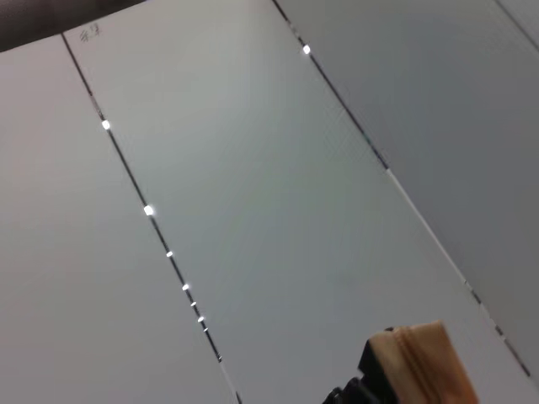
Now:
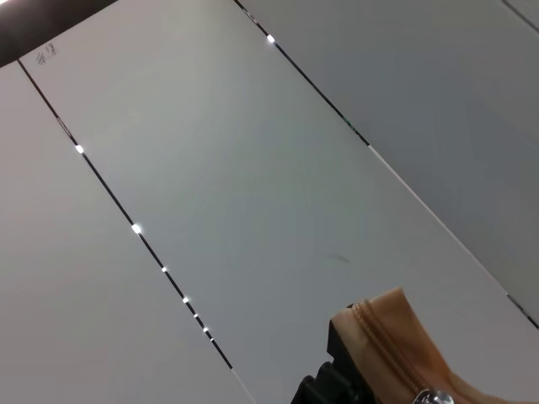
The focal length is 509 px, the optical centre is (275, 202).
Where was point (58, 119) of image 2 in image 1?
[91, 95]
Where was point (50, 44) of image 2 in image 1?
[96, 24]
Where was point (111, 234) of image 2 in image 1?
[124, 213]
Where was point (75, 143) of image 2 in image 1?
[102, 119]
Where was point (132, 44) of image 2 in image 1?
[173, 34]
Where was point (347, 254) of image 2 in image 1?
[349, 269]
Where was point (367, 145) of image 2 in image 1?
[386, 168]
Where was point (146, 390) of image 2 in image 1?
[135, 368]
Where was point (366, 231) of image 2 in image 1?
[371, 249]
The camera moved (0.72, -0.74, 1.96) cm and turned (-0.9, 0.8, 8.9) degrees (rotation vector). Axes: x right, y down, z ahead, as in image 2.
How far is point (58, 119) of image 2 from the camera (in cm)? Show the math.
Same point in image 1: (91, 95)
Lens distortion: small
Corrected for the turn = (91, 95) rotated by (0.9, -0.8, -8.9) degrees = (67, 117)
Disparity in x = 67 - 58 = 9 px, too small to triangulate
Estimated depth ≈ 95.1 cm
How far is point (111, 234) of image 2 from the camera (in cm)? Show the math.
Same point in image 1: (124, 213)
Lens distortion: small
Corrected for the turn = (124, 213) rotated by (0.9, -0.8, -8.9) degrees = (119, 229)
Disparity in x = 119 - 111 = 8 px, too small to triangulate
Estimated depth ≈ 86.4 cm
